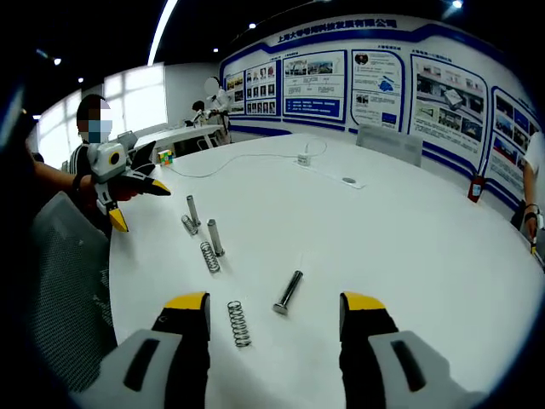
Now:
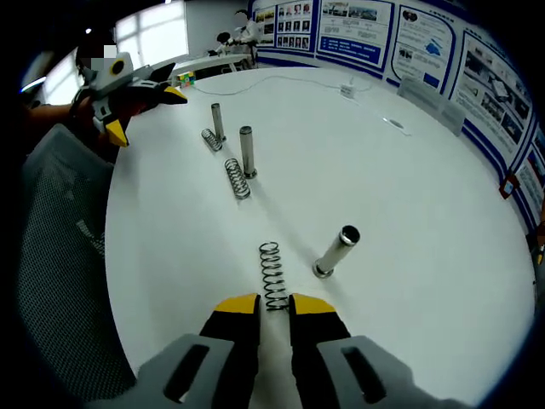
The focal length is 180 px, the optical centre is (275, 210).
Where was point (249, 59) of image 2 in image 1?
[222, 129]
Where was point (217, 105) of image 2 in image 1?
[191, 197]
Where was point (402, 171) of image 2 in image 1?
[349, 227]
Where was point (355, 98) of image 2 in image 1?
[311, 164]
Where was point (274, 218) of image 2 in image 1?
[238, 284]
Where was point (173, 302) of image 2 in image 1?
hidden
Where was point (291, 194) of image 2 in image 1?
[250, 265]
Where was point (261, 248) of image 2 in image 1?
[228, 305]
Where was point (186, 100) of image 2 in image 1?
[169, 193]
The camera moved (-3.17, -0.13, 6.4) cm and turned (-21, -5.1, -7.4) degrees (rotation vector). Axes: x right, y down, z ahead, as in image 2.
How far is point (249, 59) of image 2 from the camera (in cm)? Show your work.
Same point in image 1: (222, 129)
Lens distortion: too large to triangulate
Depth by eye ~ 183.5 cm
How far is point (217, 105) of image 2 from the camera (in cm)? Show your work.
Same point in image 1: (191, 197)
Lens distortion: too large to triangulate
Depth by eye ~ 19.4 cm
